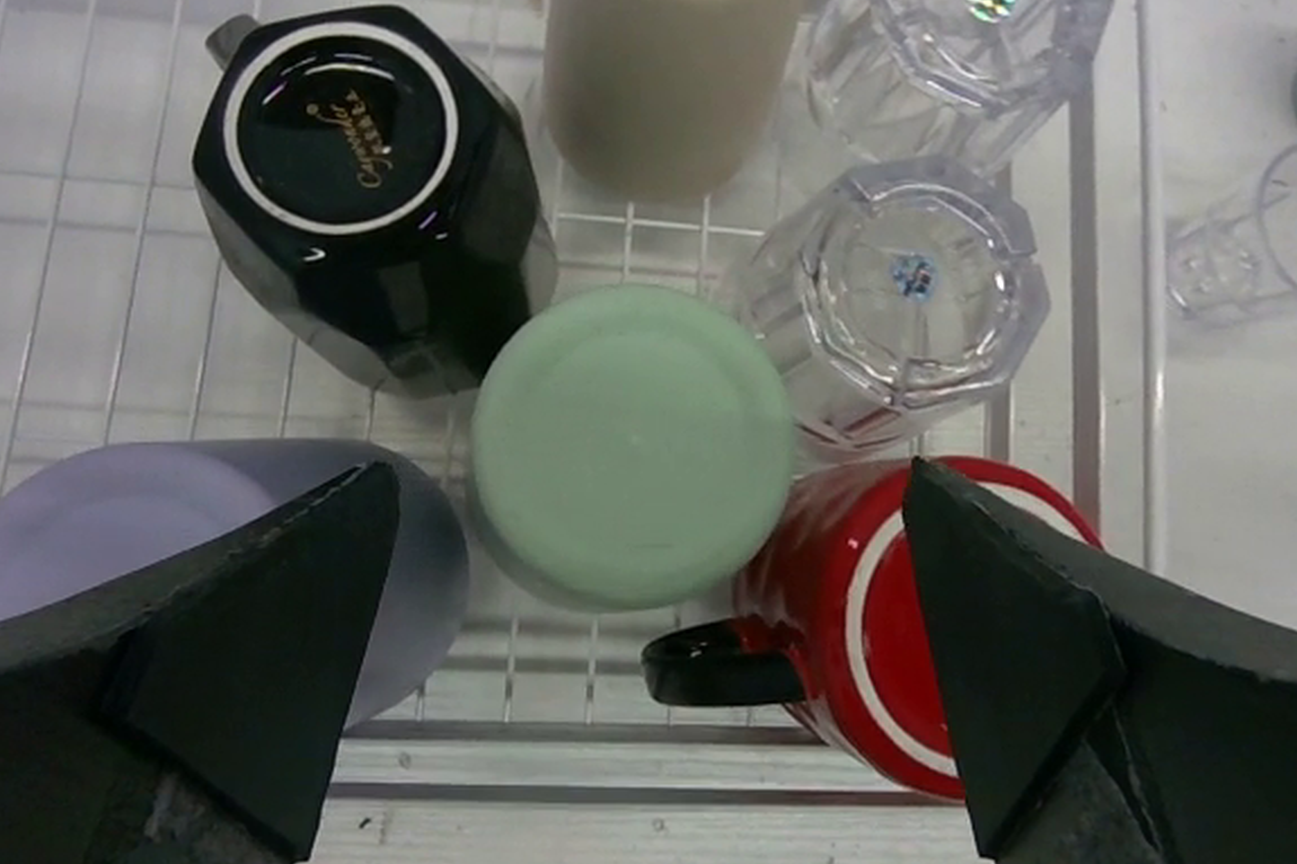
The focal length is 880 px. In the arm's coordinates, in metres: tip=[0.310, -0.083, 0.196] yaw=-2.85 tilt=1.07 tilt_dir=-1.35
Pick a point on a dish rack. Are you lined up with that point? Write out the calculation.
Dish rack: pixel (107, 328)
Going straight down, the gripper lands at: (638, 533)
Gap right in the image ≈ -0.178 m
Gap up in the image ≈ 0.082 m
Image right, in the arm's axes = (cos(yaw), sin(yaw)) = (cos(-2.85), sin(-2.85)) = (-0.958, -0.287)
Image up, in the arm's axes = (-sin(yaw), cos(yaw)) = (0.287, -0.958)
Move = gap right × image right + gap up × image up = -0.178 × (-0.958, -0.287) + 0.082 × (0.287, -0.958) = (0.194, -0.027) m
New position = tip + move = (0.310, -0.083) + (0.194, -0.027) = (0.504, -0.110) m
Length of the move = √(0.194² + (-0.027)²) = 0.196 m
Lined up (within 0.02 m)? 0.196 ≥ 0.02, so no
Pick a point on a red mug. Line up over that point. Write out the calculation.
Red mug: pixel (824, 639)
Going straight down, the gripper lands at: (638, 533)
Gap right in the image ≈ 0.048 m
Gap up in the image ≈ -0.022 m
Image right, in the arm's axes = (cos(yaw), sin(yaw)) = (cos(-2.85), sin(-2.85)) = (-0.958, -0.287)
Image up, in the arm's axes = (-sin(yaw), cos(yaw)) = (0.287, -0.958)
Move = gap right × image right + gap up × image up = 0.048 × (-0.958, -0.287) + (-0.022) × (0.287, -0.958) = (-0.052, 0.007) m
New position = tip + move = (0.310, -0.083) + (-0.052, 0.007) = (0.258, -0.076) m
Length of the move = √((-0.052)² + 0.007²) = 0.052 m
Lined up before moving (within 0.02 m)? 0.052 ≥ 0.02, so no
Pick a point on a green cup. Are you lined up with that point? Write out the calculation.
Green cup: pixel (634, 441)
Going straight down, the gripper lands at: (638, 533)
Gap right in the image ≈ 0.000 m
Gap up in the image ≈ 0.016 m
Image right, in the arm's axes = (cos(yaw), sin(yaw)) = (cos(-2.85), sin(-2.85)) = (-0.958, -0.287)
Image up, in the arm's axes = (-sin(yaw), cos(yaw)) = (0.287, -0.958)
Move = gap right × image right + gap up × image up = 0.000 × (-0.958, -0.287) + 0.016 × (0.287, -0.958) = (0.005, -0.015) m
New position = tip + move = (0.310, -0.083) + (0.005, -0.015) = (0.315, -0.098) m
Length of the move = √(0.005² + (-0.015)²) = 0.016 m
Lined up (within 0.02 m)? 0.016 < 0.02, so yes
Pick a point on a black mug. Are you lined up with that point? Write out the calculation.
Black mug: pixel (364, 163)
Going straight down, the gripper lands at: (638, 533)
Gap right in the image ≈ -0.054 m
Gap up in the image ≈ 0.073 m
Image right, in the arm's axes = (cos(yaw), sin(yaw)) = (cos(-2.85), sin(-2.85)) = (-0.958, -0.287)
Image up, in the arm's axes = (-sin(yaw), cos(yaw)) = (0.287, -0.958)
Move = gap right × image right + gap up × image up = -0.054 × (-0.958, -0.287) + 0.073 × (0.287, -0.958) = (0.073, -0.054) m
New position = tip + move = (0.310, -0.083) + (0.073, -0.054) = (0.383, -0.137) m
Length of the move = √(0.073² + (-0.054)²) = 0.091 m
Lined up (within 0.02 m)? 0.091 ≥ 0.02, so no
